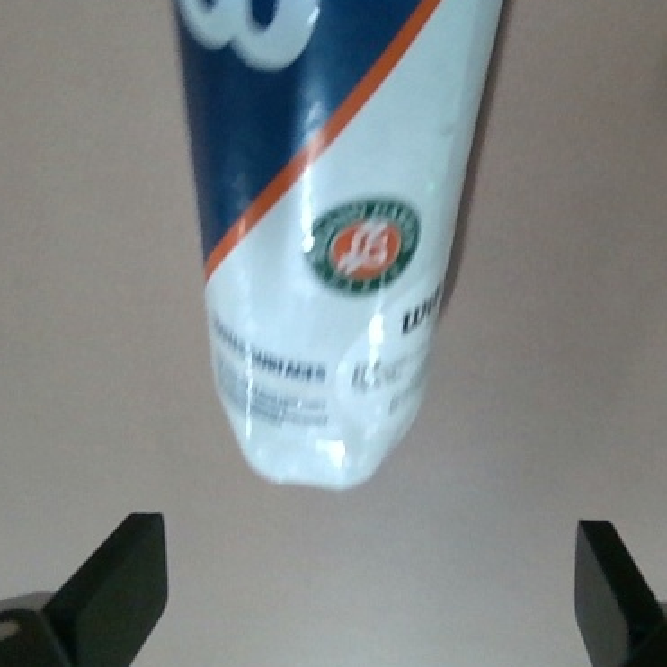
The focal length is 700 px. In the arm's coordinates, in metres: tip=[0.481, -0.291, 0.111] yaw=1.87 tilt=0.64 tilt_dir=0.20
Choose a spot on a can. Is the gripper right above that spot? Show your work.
Can: pixel (338, 164)
Where the gripper would land: (391, 393)
Offset right in the image ≈ -0.007 m
Offset up in the image ≈ 0.081 m
Image right, in the arm's axes = (cos(yaw), sin(yaw)) = (cos(1.87), sin(1.87)) = (-0.295, 0.956)
Image up, in the arm's axes = (-sin(yaw), cos(yaw)) = (-0.956, -0.295)
Move = offset right × image right + offset up × image up = -0.007 × (-0.295, 0.956) + 0.081 × (-0.956, -0.295) = (-0.075, -0.031) m
Target = tip + move = (0.481, -0.291) + (-0.075, -0.031) = (0.406, -0.322) m
Length of the move = √((-0.075)² + (-0.031)²) = 0.081 m
Lined up (within 0.02 m)? 0.081 ≥ 0.02, so no
